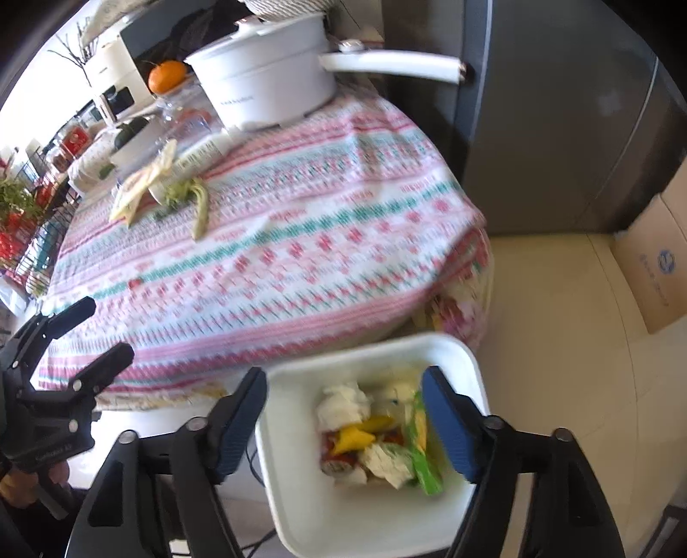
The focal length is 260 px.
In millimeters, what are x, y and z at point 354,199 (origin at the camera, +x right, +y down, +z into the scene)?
(8, -102, 251)

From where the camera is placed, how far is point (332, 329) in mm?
213

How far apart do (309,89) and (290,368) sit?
0.392 m

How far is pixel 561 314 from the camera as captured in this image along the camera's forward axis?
0.473 metres

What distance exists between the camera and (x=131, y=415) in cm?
48.7

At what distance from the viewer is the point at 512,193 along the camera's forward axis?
403 millimetres

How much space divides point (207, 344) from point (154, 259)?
165 mm

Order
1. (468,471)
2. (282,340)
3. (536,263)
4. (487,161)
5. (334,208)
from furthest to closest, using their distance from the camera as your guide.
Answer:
(536,263), (487,161), (334,208), (282,340), (468,471)

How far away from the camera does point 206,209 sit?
0.287 metres

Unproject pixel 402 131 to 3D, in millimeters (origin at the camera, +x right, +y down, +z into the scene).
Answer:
(78, -234, 303)

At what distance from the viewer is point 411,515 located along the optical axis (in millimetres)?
241

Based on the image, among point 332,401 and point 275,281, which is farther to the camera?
point 332,401

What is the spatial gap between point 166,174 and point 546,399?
793 mm

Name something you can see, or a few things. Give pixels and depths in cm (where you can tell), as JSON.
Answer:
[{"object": "green wrapper", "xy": [423, 464], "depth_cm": 27.5}, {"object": "grey fridge", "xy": [557, 128]}, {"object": "white bin", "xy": [464, 356], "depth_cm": 23.3}]

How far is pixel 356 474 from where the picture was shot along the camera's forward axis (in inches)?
13.28

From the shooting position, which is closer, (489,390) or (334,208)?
(334,208)

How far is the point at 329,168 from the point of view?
28.3 cm

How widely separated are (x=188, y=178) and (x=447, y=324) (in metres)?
0.434
